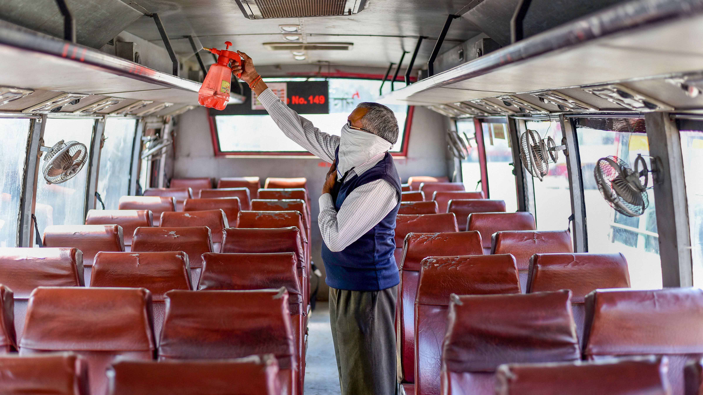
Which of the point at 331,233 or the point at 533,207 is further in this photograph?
the point at 533,207

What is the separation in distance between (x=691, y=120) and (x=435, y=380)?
7.42 ft

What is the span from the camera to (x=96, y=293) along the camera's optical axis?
2107mm

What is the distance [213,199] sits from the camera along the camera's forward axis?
19.0ft

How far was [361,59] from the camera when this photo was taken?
8.23 metres

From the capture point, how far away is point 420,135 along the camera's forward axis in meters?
9.77

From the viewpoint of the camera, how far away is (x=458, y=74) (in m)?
3.72

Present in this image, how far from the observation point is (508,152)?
7062 millimetres

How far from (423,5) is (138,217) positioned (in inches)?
137

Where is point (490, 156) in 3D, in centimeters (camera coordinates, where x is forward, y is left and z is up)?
(768, -217, 64)

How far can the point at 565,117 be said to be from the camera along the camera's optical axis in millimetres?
4781

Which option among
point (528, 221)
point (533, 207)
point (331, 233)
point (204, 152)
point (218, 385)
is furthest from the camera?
point (204, 152)

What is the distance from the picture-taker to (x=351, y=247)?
2650 millimetres

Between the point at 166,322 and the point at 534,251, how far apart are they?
9.26 ft

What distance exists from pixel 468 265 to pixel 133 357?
1.68m

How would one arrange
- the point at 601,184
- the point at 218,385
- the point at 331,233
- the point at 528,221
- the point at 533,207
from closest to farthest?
the point at 218,385 < the point at 331,233 < the point at 601,184 < the point at 528,221 < the point at 533,207

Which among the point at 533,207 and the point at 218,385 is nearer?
the point at 218,385

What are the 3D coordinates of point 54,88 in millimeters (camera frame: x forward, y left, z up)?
(3893, 2354, 860)

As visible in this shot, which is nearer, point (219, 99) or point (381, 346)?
point (381, 346)

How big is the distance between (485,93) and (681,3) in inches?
126

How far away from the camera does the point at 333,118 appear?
9625mm

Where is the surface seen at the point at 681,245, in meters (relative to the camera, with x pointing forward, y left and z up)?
(3.21, -2.16, -0.32)

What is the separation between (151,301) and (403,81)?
25.8ft
